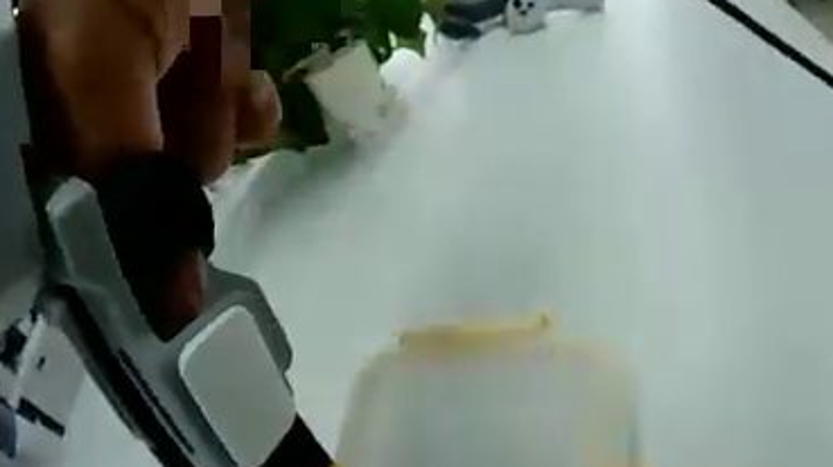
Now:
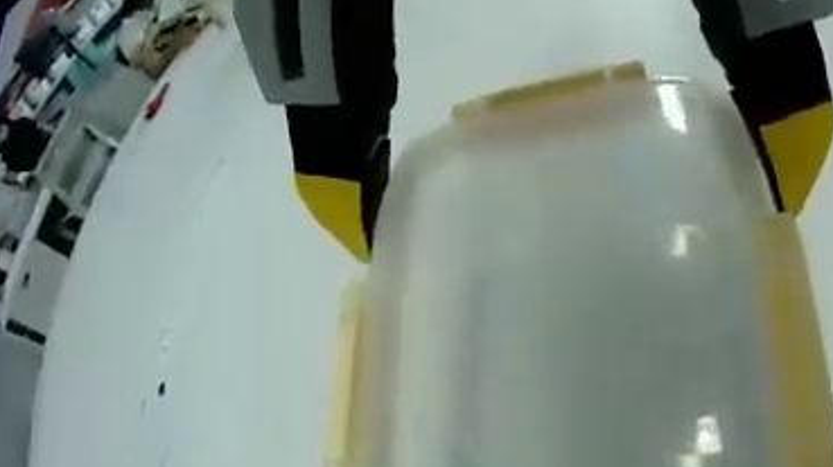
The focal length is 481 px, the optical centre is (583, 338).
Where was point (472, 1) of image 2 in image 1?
[421, 300]
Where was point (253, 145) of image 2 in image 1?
hidden
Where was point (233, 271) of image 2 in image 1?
out of view
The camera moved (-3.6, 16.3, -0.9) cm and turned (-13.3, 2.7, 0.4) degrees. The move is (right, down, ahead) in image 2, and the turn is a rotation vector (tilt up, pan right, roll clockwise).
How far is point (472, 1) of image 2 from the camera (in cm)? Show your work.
Match in image 1: (421, 300)
Lens distortion: too large to triangulate
Depth by eye ≈ 29.1 cm
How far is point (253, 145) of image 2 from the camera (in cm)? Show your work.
Match in image 1: hidden, so can't triangulate
Depth by eye ≈ 30.2 cm
